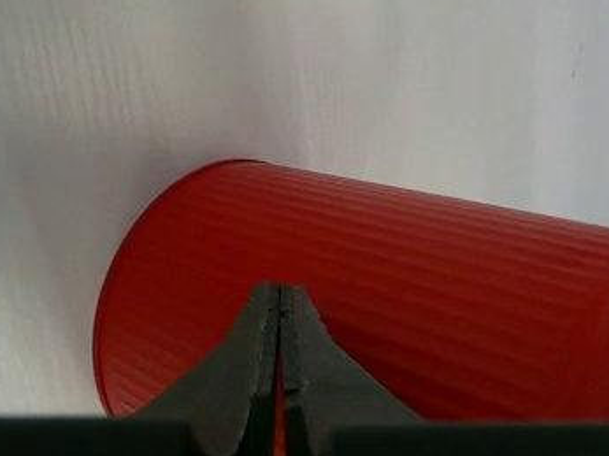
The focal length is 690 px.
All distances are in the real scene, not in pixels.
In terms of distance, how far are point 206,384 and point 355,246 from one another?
7.2cm

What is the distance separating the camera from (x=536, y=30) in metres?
0.38

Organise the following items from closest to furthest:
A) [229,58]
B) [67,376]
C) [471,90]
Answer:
1. [67,376]
2. [229,58]
3. [471,90]

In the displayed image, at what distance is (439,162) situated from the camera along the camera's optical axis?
1.061ft

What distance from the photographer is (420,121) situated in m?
0.30

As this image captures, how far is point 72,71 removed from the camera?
0.17 meters

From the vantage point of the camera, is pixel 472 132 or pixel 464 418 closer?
pixel 464 418

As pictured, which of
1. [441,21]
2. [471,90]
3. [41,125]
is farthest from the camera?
[471,90]

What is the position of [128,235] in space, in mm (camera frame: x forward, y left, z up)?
(195, 50, -2)

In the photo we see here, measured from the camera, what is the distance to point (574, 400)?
0.380ft

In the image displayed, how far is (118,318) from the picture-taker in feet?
0.61

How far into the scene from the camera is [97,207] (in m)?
0.19

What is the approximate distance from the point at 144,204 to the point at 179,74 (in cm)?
3.9

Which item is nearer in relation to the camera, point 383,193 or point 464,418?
point 464,418

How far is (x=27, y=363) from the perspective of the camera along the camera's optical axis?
0.588 feet

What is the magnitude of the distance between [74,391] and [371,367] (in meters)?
0.10

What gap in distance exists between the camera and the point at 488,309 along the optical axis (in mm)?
131

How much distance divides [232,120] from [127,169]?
0.04 metres

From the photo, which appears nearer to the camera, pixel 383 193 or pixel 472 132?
pixel 383 193

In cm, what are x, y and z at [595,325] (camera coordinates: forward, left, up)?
(12.1, -5.1, -1.7)

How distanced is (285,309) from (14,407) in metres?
0.09

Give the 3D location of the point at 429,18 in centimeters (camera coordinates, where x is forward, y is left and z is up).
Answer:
(29.2, -5.3, 9.0)
